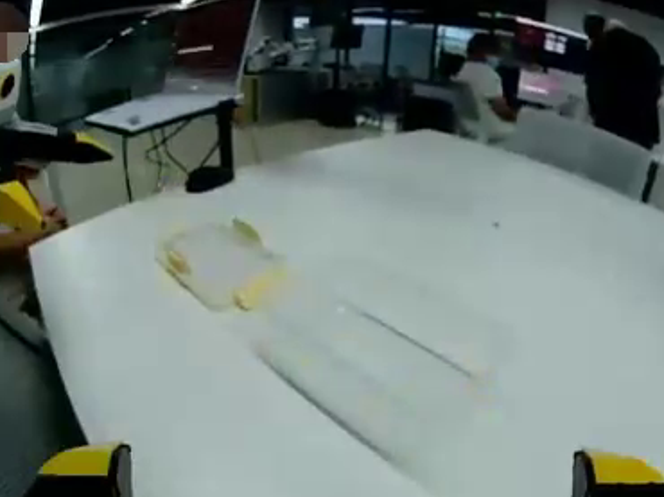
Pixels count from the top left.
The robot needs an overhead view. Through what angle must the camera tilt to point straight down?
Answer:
61 deg
